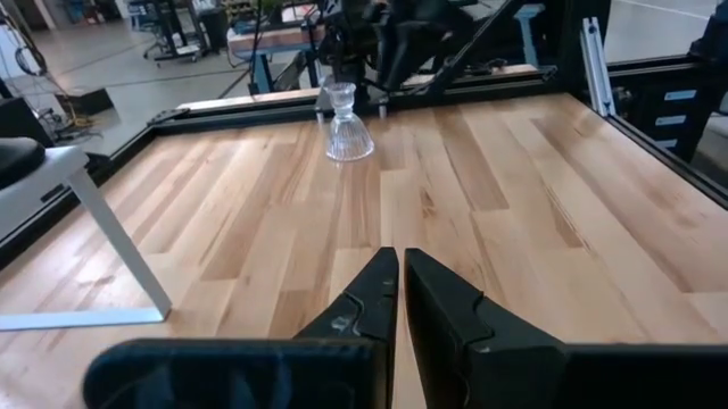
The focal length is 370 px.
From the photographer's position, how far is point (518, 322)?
64 mm

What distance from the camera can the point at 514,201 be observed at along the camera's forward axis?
1.253 feet

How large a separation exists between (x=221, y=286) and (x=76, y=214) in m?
0.30

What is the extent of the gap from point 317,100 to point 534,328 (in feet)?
2.11

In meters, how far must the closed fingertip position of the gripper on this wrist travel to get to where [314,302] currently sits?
0.21

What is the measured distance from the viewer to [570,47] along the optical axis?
0.57 meters

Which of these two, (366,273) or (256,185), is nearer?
(366,273)

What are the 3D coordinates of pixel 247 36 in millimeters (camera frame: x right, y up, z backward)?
(-526, 764, -1620)

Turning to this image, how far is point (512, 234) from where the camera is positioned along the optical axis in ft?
1.12

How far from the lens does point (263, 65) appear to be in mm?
1706

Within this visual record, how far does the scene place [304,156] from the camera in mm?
539

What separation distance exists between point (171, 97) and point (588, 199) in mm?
4290

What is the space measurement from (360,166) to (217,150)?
25.9 centimetres

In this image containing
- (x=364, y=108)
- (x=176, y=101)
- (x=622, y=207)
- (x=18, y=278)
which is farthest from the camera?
(x=176, y=101)

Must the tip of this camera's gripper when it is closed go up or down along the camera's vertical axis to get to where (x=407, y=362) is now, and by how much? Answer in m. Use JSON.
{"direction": "down", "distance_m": 0.085}

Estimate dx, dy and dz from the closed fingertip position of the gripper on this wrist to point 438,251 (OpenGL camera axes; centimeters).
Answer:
(5.6, -2.0, -22.7)

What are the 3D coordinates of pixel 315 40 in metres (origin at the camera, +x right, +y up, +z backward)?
(-0.215, 0.719, -1.559)

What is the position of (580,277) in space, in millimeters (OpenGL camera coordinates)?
(170, -54, -289)

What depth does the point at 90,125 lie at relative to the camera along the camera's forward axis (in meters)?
3.42

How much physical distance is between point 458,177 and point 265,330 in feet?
0.89

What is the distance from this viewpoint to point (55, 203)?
1.584ft

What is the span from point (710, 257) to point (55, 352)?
531 mm

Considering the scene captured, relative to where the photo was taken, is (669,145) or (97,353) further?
(669,145)

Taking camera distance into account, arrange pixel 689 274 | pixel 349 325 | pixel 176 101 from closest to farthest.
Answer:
pixel 349 325 → pixel 689 274 → pixel 176 101

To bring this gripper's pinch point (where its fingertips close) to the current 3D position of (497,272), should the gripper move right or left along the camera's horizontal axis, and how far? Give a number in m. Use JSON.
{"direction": "right", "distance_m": 0.099}

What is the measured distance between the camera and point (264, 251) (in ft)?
1.21

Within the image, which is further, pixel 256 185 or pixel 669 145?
pixel 669 145
